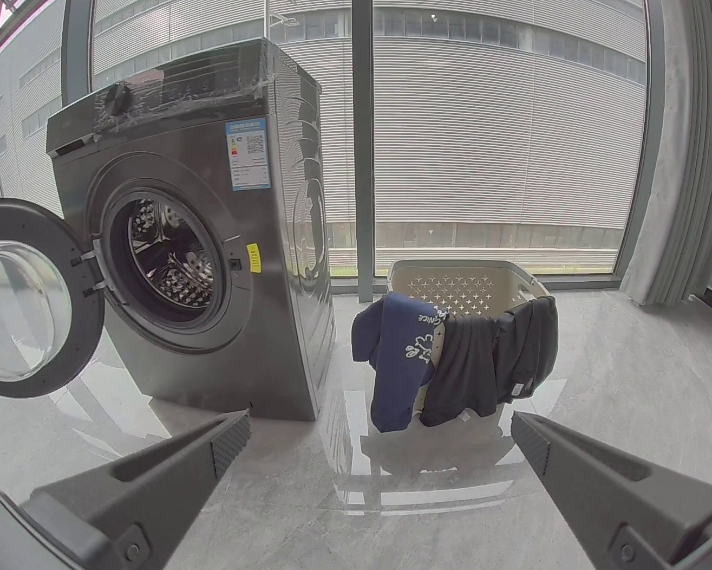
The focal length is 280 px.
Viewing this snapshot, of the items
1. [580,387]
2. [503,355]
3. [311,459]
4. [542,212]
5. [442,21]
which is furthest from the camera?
[542,212]

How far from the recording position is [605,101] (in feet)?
2.915

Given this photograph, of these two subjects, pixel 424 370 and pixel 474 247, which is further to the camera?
pixel 474 247

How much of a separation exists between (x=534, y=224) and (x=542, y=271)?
28.1 centimetres

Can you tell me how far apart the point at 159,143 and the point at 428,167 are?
1019 mm

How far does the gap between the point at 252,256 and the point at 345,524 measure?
22.35 inches

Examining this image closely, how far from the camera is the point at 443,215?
1.229 m

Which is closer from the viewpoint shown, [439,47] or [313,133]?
[313,133]

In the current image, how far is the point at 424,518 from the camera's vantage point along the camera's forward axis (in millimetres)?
480

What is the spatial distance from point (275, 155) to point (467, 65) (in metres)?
1.039

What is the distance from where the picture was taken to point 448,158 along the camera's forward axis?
1109 mm

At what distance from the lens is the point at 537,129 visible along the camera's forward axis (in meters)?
1.007

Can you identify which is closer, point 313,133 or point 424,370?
point 424,370

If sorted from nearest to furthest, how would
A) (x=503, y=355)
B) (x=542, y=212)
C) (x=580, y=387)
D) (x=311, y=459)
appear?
(x=503, y=355) < (x=311, y=459) < (x=580, y=387) < (x=542, y=212)

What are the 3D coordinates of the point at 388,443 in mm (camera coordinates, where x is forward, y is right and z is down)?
(655, 78, 400)

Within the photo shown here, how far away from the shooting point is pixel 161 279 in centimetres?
64.8

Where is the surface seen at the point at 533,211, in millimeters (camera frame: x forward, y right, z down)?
(1186, 857, -354)

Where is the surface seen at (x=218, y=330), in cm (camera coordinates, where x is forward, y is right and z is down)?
(58.6, -30.2, 10.2)

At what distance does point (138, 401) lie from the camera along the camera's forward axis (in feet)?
2.482

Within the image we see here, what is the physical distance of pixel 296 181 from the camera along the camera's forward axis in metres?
0.529

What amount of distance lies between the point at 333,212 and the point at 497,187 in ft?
2.491

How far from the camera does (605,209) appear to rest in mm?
1138

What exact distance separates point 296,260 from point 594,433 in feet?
2.941
